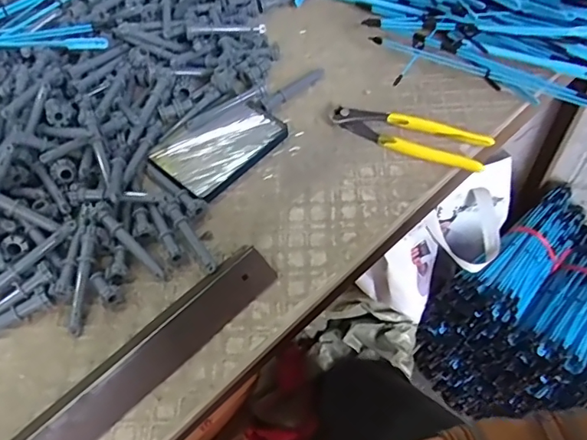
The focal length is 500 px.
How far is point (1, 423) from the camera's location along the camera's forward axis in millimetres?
399

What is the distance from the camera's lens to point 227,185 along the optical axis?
52.0cm

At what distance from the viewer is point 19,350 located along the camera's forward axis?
0.43 m

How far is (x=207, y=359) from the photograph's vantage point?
1.354 feet

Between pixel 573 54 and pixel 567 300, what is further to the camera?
pixel 567 300

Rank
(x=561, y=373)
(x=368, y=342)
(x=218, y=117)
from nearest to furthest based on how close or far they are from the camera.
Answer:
1. (x=218, y=117)
2. (x=561, y=373)
3. (x=368, y=342)

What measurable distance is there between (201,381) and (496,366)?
0.65 meters

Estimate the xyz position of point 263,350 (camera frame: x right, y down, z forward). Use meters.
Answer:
(-0.024, 0.108, 0.417)

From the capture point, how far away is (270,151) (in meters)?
0.54

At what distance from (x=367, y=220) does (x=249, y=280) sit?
0.13m

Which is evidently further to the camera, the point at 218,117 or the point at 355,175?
the point at 218,117

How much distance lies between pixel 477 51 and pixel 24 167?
0.48 metres

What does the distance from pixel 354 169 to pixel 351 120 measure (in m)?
0.06

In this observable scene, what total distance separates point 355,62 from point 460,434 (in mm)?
405

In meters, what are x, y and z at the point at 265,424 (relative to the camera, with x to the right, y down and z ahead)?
(-0.060, 0.437, 1.079)

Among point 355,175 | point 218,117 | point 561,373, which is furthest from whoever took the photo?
point 561,373

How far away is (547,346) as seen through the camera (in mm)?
746

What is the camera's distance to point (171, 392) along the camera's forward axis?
401 millimetres

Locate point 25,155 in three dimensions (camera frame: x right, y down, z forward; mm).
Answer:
(-262, -63, 494)

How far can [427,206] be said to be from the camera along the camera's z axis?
51.4 cm

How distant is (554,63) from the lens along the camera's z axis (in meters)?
0.52

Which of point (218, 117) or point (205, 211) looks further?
point (218, 117)

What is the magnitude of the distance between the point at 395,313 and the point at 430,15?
55.9 centimetres
